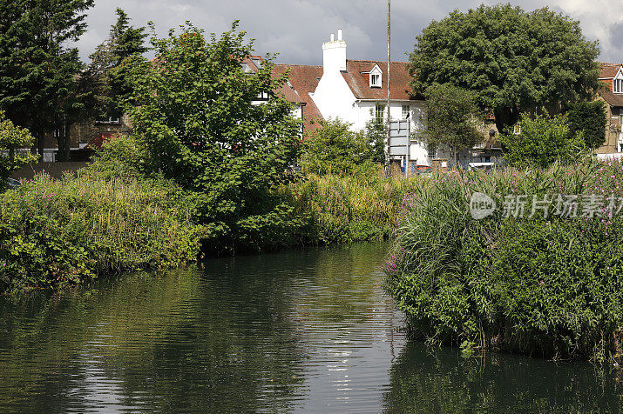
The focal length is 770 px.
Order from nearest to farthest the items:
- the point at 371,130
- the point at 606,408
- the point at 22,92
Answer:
the point at 606,408
the point at 22,92
the point at 371,130

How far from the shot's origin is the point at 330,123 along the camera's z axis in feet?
146

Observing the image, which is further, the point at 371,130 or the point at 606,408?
the point at 371,130

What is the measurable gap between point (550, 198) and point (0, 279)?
13.0 m

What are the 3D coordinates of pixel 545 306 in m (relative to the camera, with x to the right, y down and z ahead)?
(3.21, 1.37, 10.54)

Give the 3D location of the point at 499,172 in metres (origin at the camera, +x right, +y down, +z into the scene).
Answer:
(3.09, -0.57, 12.63)

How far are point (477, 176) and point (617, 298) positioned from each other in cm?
299

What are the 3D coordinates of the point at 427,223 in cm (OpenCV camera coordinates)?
(182, 25, 1208)

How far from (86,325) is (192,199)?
1223 cm

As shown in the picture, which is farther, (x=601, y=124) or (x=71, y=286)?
(x=601, y=124)

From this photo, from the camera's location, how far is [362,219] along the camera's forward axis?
113 ft

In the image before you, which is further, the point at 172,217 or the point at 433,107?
the point at 433,107

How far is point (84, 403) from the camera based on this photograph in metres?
9.44

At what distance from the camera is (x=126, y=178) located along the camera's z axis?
26696 millimetres

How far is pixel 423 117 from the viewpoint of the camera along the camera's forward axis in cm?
7388

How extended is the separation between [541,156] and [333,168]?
10.7m

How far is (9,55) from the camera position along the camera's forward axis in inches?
1814

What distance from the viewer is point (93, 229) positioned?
21588 mm

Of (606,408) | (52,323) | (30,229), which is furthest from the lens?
(30,229)

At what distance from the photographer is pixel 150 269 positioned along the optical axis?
77.8 feet

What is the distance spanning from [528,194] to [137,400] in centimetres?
636

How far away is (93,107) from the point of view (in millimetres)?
53893

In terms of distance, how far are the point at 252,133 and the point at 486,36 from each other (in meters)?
46.1
